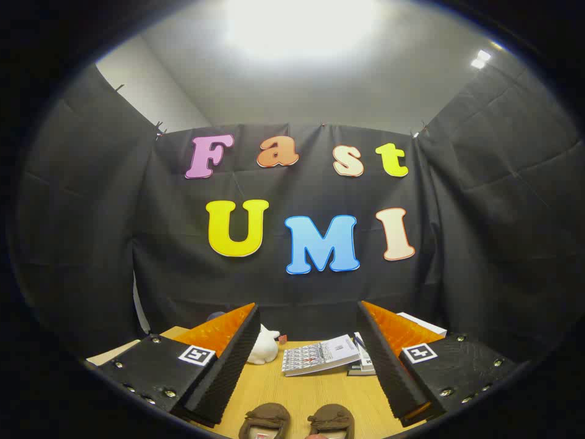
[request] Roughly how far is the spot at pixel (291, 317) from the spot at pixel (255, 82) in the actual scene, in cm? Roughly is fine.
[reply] 281 centimeters
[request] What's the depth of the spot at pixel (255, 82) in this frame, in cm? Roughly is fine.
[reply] 195 centimeters
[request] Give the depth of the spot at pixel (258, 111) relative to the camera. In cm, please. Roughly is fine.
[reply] 244 centimeters
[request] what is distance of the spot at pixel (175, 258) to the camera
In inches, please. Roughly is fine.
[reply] 35 inches
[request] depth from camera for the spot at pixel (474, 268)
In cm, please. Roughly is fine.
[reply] 61 centimeters
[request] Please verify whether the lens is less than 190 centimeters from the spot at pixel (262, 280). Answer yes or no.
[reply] yes
